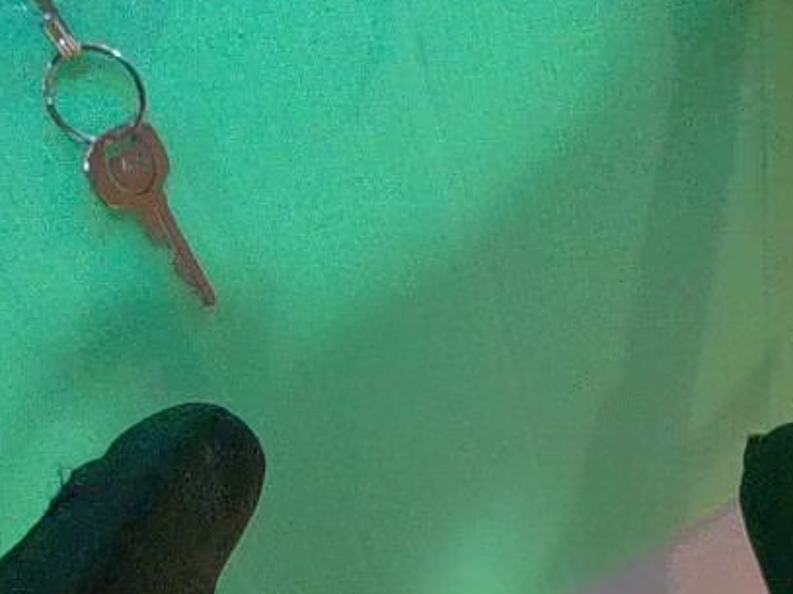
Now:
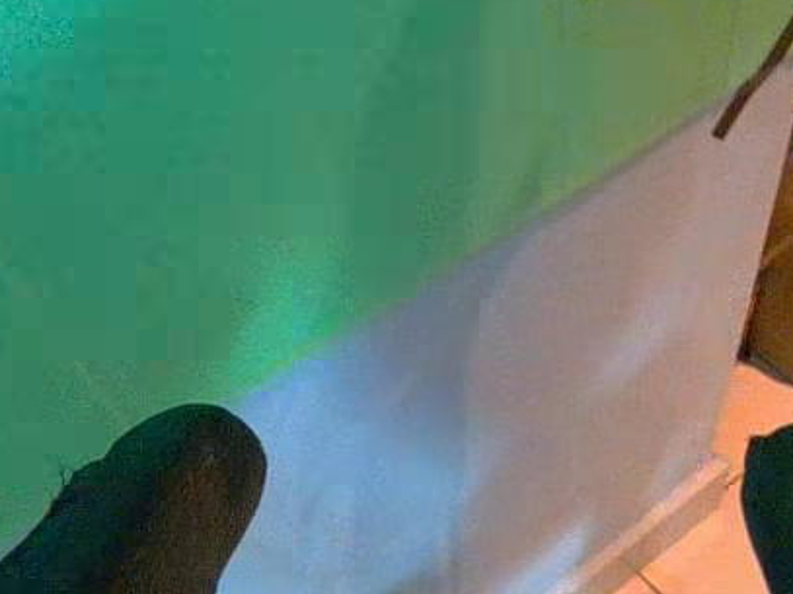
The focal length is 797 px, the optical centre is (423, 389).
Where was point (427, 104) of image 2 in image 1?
[634, 403]
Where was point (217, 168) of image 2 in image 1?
[436, 471]
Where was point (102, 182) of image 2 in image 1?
[336, 487]
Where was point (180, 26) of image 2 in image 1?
[419, 359]
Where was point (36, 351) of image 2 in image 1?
out of view
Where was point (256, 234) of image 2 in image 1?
[464, 525]
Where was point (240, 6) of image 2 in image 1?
[472, 339]
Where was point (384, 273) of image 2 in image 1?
[582, 554]
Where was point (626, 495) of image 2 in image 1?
out of view
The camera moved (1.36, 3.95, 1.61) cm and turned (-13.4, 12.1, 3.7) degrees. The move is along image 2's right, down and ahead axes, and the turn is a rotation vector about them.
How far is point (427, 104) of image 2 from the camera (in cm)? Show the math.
In image 1: (634, 403)
Lens distortion: small
Without the rotation = (634, 403) rotated by (13.4, -12.1, -3.7) degrees = (458, 208)
Shift in y = 208 - 104 = 104 px
Pixels from centre = 208 - 389 = -181 px
Depth = (focal length × move down - pixels from centre × move ahead) / shift = (797 × 3.95 - (-181) × 1.61) / 104 = (3148.15 - (-291.41)) / 104 = 3439.56 / 104 = 33.1 cm
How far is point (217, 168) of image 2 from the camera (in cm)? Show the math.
In image 1: (436, 471)
Lens distortion: small
Without the rotation = (436, 471) rotated by (13.4, -12.1, -3.7) degrees = (264, 287)
Shift in y = 287 - 168 = 119 px
Pixels from centre = 287 - 389 = -102 px
Depth = (focal length × move down - pixels from centre × move ahead) / shift = (797 × 3.95 - (-102) × 1.61) / 119 = (3148.15 - (-164.22)) / 119 = 3312.37 / 119 = 27.8 cm
